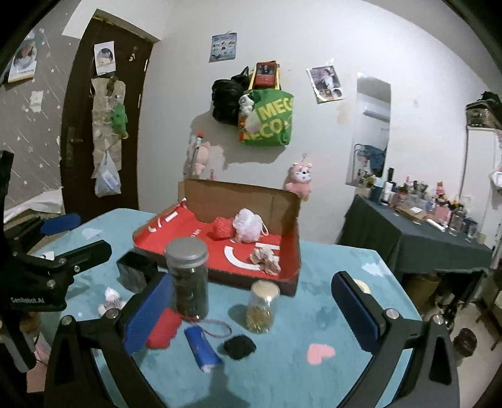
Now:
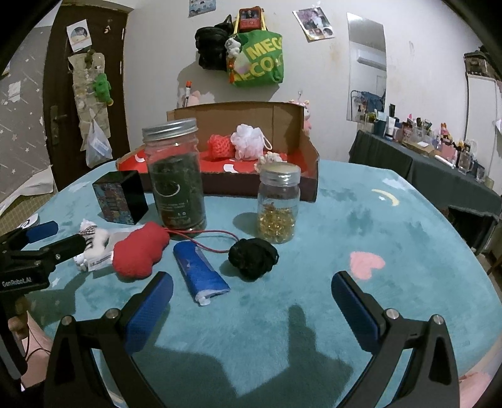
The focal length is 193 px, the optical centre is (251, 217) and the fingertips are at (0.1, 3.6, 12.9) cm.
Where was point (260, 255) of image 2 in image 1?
[243, 348]
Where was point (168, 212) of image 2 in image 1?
[182, 306]
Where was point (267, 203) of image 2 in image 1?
[254, 305]
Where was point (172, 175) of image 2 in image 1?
[188, 288]
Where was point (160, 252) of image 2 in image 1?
[175, 331]
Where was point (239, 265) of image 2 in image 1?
[229, 351]
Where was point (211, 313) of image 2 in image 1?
[210, 377]
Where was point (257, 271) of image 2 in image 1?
[241, 356]
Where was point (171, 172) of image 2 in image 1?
[187, 284]
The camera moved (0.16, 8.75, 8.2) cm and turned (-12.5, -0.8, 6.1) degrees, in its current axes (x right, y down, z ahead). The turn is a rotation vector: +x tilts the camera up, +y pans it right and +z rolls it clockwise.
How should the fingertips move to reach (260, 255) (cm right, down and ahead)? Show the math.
Match in image 1: (243, 348)
Lens distortion: too large to triangulate
Depth by eye ≈ 15.5 cm
Right of the camera = (x - centre x) * depth / focal length = (260 - 251) * 15.5 / 193 = 0.7 cm
Down from the camera = (y - centre y) * depth / focal length = (255 - 217) * 15.5 / 193 = 3.1 cm
Offset = (right, down, depth) - fingertips = (0.7, 3.1, 15.5) - (0.1, 3.6, 12.9) = (0.6, -0.5, 2.6) cm
Between the fingers? no
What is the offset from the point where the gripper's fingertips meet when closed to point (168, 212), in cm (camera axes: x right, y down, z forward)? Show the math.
Match in image 1: (182, 306)
Lens distortion: too large to triangulate
Depth by eye ≈ 18.8 cm
Right of the camera ≈ -8.7 cm
Down from the camera ≈ -0.6 cm
Offset = (right, down, depth) - fingertips = (-8.7, -0.6, 18.8) - (0.1, 3.6, 12.9) = (-8.8, -4.2, 5.9) cm
Between the fingers? no
